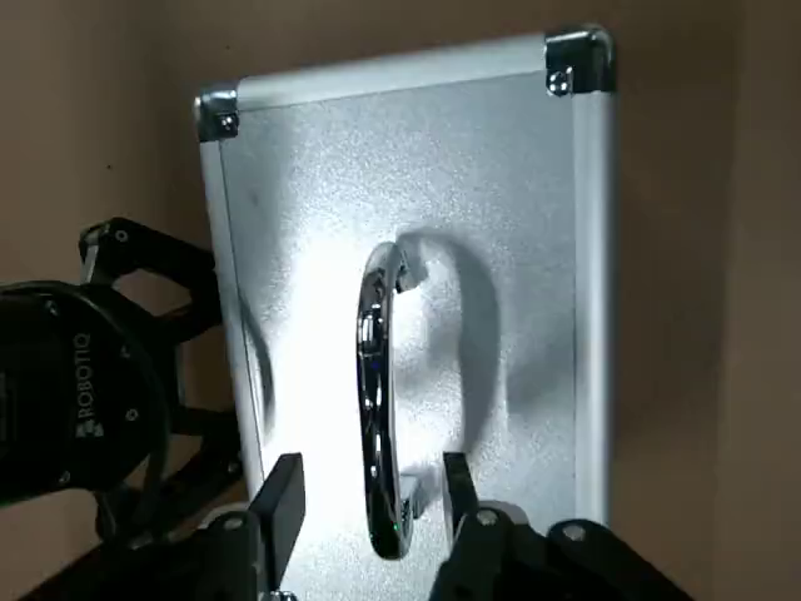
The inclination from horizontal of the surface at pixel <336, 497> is 3 degrees.
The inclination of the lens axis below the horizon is 72 degrees.
